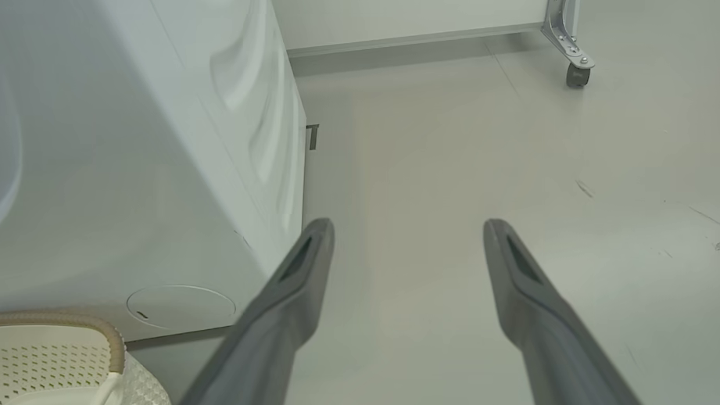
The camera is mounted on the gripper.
Along the viewing direction, how far away is the surface at (570,231) (centimeters)?
About 52.8 centimeters
Along the viewing direction, how far away is the surface at (579,346) (centimeters)?
About 6.6 centimeters
Along the viewing direction, how far away is the castor at (578,75) (centimeters)?
About 73.4 centimeters
Along the viewing direction, how far away is the round cover at (180,305) (centimeters)?
About 42.3 centimeters
Along the viewing direction, how far away is the surface at (129,84) (centimeters)?
About 23.4 centimeters
Along the viewing direction, how far away is the surface at (295,35) (centimeters)?
About 82.4 centimeters
